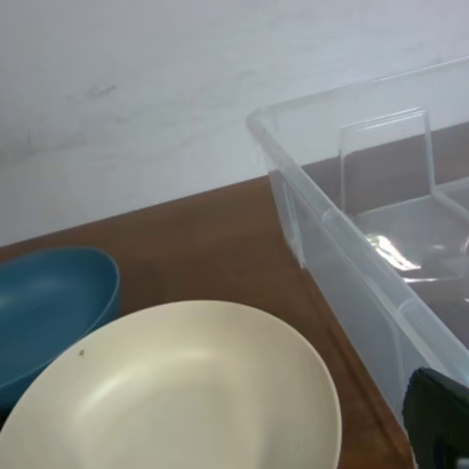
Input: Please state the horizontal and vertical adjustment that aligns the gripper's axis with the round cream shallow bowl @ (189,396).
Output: left: 1.0 centimetres / down: 16.6 centimetres
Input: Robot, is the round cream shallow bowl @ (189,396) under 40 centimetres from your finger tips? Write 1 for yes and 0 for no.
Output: 1
